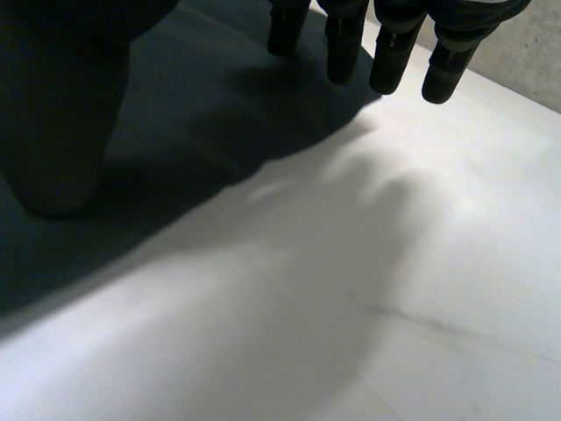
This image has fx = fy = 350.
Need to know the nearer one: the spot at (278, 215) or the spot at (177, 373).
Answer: the spot at (177, 373)
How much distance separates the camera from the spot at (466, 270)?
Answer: 160 millimetres
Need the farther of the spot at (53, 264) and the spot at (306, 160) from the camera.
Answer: the spot at (306, 160)
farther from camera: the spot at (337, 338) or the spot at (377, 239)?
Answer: the spot at (377, 239)
